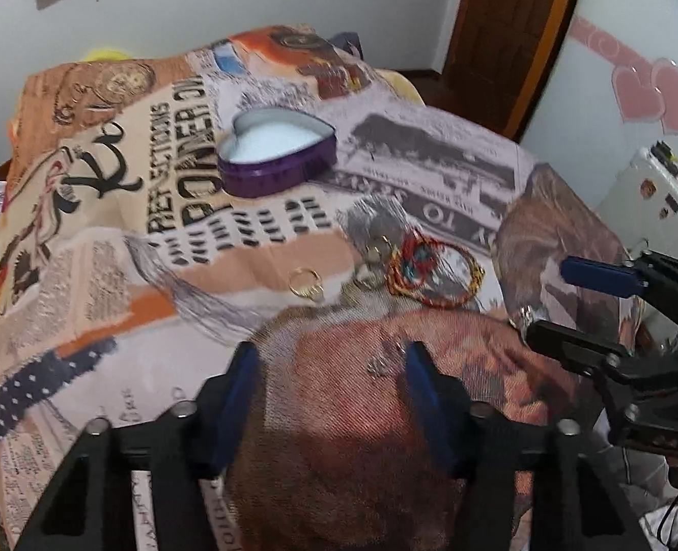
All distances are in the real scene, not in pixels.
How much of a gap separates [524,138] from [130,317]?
1.411m

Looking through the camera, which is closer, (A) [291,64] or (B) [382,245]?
(B) [382,245]

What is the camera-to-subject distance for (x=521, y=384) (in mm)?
144

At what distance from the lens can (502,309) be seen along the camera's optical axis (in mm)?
183

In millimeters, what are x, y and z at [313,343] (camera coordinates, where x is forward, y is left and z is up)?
(161, 13, -36)

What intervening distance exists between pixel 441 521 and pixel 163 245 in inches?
9.07

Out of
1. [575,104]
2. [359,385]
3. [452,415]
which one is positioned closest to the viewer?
[452,415]

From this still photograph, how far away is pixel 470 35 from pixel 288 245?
7.134 ft

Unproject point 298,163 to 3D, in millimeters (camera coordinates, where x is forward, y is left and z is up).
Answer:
(232, 32, 87)

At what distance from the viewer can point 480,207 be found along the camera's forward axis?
0.232m

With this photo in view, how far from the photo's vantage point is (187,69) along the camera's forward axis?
1.710 ft

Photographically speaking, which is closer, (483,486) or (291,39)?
(483,486)

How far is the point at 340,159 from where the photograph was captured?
0.274m

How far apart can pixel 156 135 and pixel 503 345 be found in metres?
0.364

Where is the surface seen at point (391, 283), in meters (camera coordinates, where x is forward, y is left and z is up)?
(0.189, -0.032, -0.005)

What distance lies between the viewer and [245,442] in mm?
116

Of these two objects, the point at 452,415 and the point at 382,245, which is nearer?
the point at 452,415

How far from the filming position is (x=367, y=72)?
1.519 ft

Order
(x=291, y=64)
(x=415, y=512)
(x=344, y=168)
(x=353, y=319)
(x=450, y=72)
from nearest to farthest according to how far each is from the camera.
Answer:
(x=415, y=512) < (x=353, y=319) < (x=344, y=168) < (x=291, y=64) < (x=450, y=72)

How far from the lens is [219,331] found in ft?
0.464

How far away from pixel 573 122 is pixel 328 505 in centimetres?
128.1

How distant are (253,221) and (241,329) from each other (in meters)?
0.103

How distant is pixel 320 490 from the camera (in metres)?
0.106
